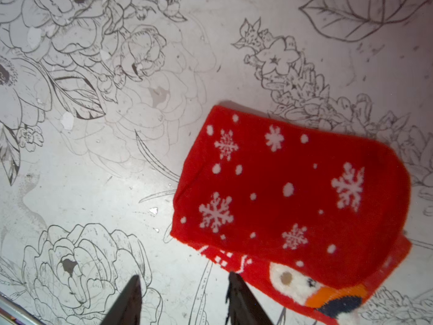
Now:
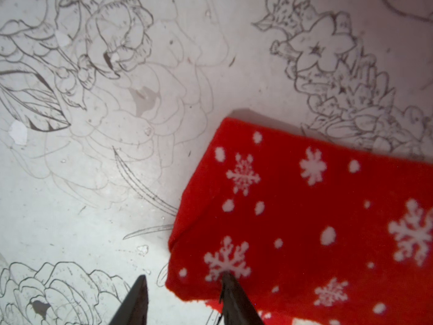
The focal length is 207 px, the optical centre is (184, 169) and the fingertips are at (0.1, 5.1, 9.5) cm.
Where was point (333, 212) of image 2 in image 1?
[291, 172]
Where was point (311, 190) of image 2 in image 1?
[274, 156]
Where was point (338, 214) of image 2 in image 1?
[294, 173]
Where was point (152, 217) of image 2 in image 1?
[161, 184]
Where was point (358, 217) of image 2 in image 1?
[309, 175]
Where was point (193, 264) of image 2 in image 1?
[191, 213]
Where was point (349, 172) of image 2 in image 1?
[301, 142]
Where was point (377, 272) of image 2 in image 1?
[326, 217]
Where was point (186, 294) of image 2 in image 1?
[186, 237]
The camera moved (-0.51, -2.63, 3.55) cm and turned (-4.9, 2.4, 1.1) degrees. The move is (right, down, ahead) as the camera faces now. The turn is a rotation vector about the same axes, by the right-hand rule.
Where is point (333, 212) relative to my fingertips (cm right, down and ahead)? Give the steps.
In image 1: (291, 172)
Lens distortion: small
Without the rotation = (291, 172) rotated by (4.9, -2.4, -1.1) degrees = (280, 152)
Shift in y = 152 − 212 = -60 px
Pixels from centre = 152 − 169 = -17 px
Depth = (focal length × move down − pixels from centre × move ahead) ÷ shift = (207 × (-2.63) − (-17) × 3.55) ÷ (-60) = (-544.41 − (-60.35)) ÷ (-60) = -484.06 ÷ (-60) = 8.1 cm
Right of the camera = (x − centre x) × depth ÷ focal length = (333 − 184) × 8.1 ÷ 207 = 5.8 cm
Down from the camera = (y − centre y) × depth ÷ focal length = (212 − 169) × 8.1 ÷ 207 = 1.7 cm
Offset = (right, down, depth) − fingertips = (5.8, 1.7, 8.1) − (0.1, 5.1, 9.5) = (5.7, -3.4, -1.4) cm
Would closing now pinch that exact spot? no
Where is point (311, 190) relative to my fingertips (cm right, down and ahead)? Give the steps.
In image 1: (274, 156)
Lens distortion: small
Without the rotation = (274, 156) rotated by (4.9, -2.4, -1.1) degrees = (264, 137)
Shift in y = 137 − 190 = -53 px
Pixels from centre = 137 − 169 = -32 px
Depth = (focal length × move down − pixels from centre × move ahead) ÷ shift = (207 × (-2.63) − (-32) × 3.55) ÷ (-53) = (-544.41 − (-113.6)) ÷ (-53) = -430.81 ÷ (-53) = 8.1 cm
Right of the camera = (x − centre x) × depth ÷ focal length = (311 − 184) × 8.1 ÷ 207 = 5.0 cm
Down from the camera = (y − centre y) × depth ÷ focal length = (190 − 169) × 8.1 ÷ 207 = 0.8 cm
Offset = (right, down, depth) − fingertips = (5.0, 0.8, 8.1) − (0.1, 5.1, 9.5) = (4.9, -4.3, -1.4) cm
Would closing now pinch that exact spot? no
